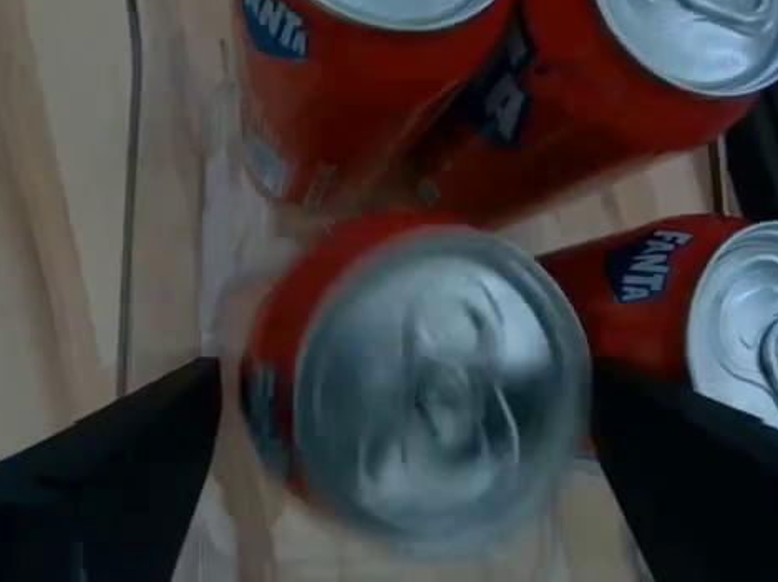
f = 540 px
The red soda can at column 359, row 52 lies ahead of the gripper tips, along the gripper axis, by 19 mm.
